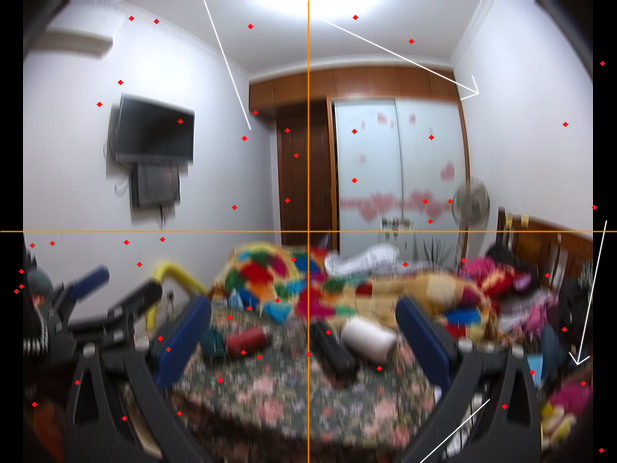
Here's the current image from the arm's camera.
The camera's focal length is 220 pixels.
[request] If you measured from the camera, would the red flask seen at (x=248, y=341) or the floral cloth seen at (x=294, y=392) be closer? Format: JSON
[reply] {"value": "floral cloth"}
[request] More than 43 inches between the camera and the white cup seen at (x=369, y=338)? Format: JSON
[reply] {"value": false}
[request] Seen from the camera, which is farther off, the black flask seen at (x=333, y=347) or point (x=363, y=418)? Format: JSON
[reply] {"value": "black flask seen at (x=333, y=347)"}
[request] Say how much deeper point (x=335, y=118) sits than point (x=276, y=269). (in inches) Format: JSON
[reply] {"value_in": 40.6}
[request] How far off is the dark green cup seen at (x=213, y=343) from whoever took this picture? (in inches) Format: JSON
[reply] {"value_in": 19.2}
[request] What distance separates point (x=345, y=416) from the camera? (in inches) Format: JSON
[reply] {"value_in": 12.5}
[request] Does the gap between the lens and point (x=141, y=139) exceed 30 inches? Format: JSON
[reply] {"value": true}
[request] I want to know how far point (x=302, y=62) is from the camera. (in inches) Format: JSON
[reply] {"value_in": 79.8}
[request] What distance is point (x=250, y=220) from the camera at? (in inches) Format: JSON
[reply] {"value_in": 105.4}
